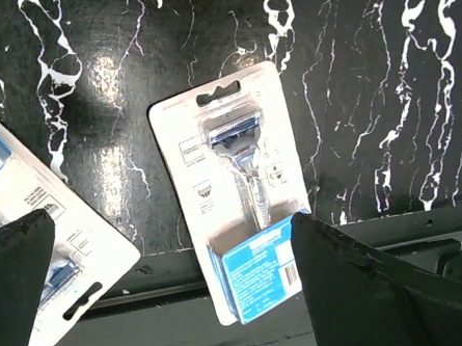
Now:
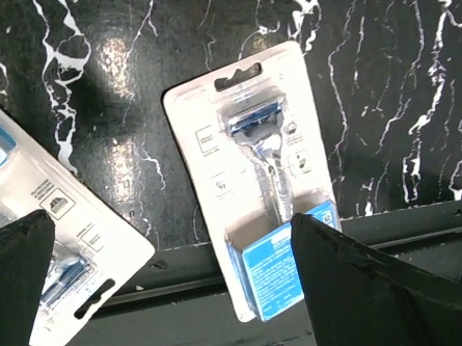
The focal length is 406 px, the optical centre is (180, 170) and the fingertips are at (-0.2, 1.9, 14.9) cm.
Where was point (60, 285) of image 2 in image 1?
[50, 286]
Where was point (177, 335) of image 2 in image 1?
[161, 337]
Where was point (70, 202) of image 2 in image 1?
[60, 208]
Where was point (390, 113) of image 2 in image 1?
[361, 128]
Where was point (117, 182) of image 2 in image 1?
[105, 190]
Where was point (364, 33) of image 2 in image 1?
[335, 55]
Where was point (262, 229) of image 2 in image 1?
[241, 235]
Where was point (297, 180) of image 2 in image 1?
[275, 190]
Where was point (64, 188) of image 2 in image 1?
[56, 195]
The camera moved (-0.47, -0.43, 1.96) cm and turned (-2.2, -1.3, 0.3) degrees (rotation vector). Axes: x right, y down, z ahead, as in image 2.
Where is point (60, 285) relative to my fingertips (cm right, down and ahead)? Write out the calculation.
Same point in image 1: (50, 286)
Lens distortion: small, but there's too little parallax to triangulate reliably
Estimated depth: about 25.6 cm
Right of the camera = (x - centre x) * depth / focal length = (60 - 180) * 25.6 / 406 = -7.6 cm
Down from the camera = (y - centre y) * depth / focal length = (285 - 170) * 25.6 / 406 = 7.3 cm
From the fingertips = (right, down, depth) - fingertips = (-7.6, 7.3, 25.6) - (-0.2, 1.9, 14.9) = (-7.4, 5.4, 10.7) cm
Between the fingers? no
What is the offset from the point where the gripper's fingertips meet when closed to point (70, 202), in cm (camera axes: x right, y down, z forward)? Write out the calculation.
Same point in image 1: (60, 208)
Lens distortion: small
Corrected for the turn = (60, 208) rotated by (2.2, 1.3, -0.3) degrees = (70, 193)
Disparity in y = 193 - 202 = -9 px, too small to triangulate
Estimated depth: about 25.2 cm
Right of the camera = (x - centre x) * depth / focal length = (70 - 180) * 25.2 / 406 = -6.8 cm
Down from the camera = (y - centre y) * depth / focal length = (202 - 170) * 25.2 / 406 = 2.0 cm
From the fingertips = (right, down, depth) - fingertips = (-6.8, 2.0, 25.2) - (-0.2, 1.9, 14.9) = (-6.6, 0.1, 10.3) cm
Between the fingers? no
